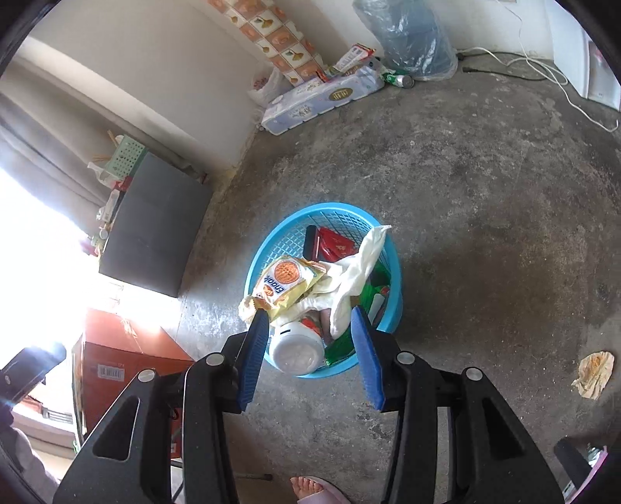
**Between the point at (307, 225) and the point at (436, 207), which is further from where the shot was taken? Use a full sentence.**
Of the two, the point at (436, 207) and the point at (307, 225), the farther is the point at (436, 207).

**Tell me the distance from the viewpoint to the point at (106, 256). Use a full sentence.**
The camera is separated from the point at (106, 256) by 68.9 cm.

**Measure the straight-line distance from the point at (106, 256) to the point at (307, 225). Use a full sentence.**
The segment joining the point at (106, 256) and the point at (307, 225) has a length of 85.3 cm.

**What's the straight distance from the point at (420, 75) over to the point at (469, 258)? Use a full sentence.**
From the point at (420, 75) to the point at (469, 258) it is 64.8 cm.

